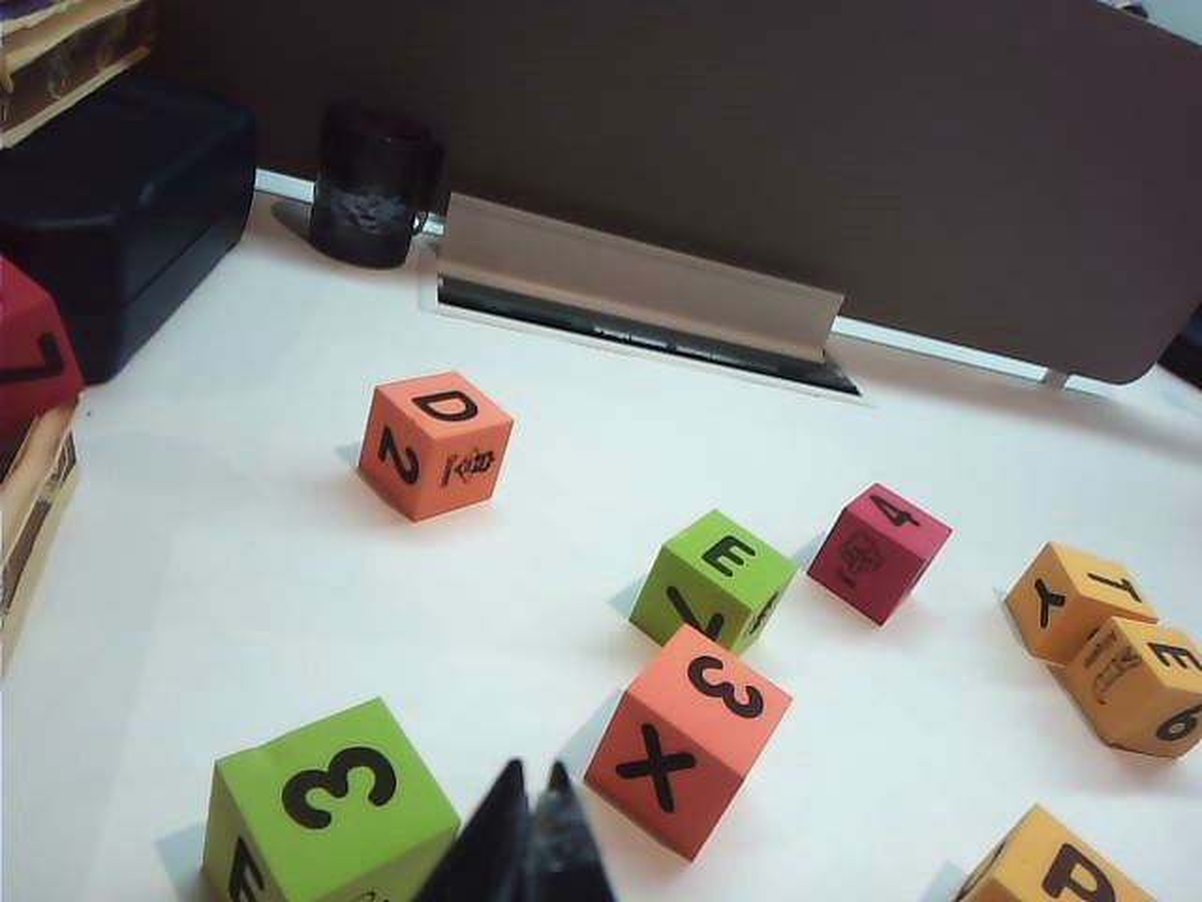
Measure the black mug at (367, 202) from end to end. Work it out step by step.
Real span ≈ 11.4 cm
Opposite edges: (353, 261), (390, 113)
Apparent span = sqrt((390 - 353)^2 + (261 - 113)^2) = 153 px
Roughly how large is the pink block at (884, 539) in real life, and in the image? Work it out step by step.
Real span ≈ 6.8 cm
Opposite edges: (844, 597), (910, 502)
Apparent span = sqrt((910 - 844)^2 + (597 - 502)^2) = 116 px
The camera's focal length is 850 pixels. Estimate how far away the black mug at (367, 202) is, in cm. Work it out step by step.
Distance = focal length * real span / apparent span = 850 * 11.4 / 153 = 63.3 cm
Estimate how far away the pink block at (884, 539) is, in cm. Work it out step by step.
Distance = focal length * real span / apparent span = 850 * 6.8 / 116 = 49.8 cm
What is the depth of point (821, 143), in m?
0.734
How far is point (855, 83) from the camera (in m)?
0.707
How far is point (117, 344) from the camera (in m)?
0.425
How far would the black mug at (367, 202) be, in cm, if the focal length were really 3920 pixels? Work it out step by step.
Distance = focal length * real span / apparent span = 3920 * 11.4 / 153 = 292.1 cm
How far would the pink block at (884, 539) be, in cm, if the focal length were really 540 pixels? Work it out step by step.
Distance = focal length * real span / apparent span = 540 * 6.8 / 116 = 31.7 cm
